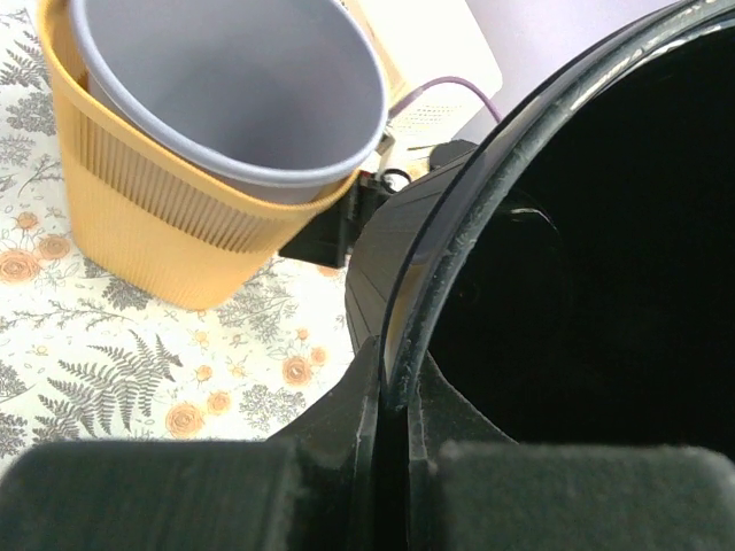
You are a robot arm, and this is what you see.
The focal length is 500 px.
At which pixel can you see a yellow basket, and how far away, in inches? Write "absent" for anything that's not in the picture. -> (145,230), 17.6 inches
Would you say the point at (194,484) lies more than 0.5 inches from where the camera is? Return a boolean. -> True
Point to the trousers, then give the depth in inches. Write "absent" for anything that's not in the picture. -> absent
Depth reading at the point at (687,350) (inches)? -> Close to 9.4 inches.
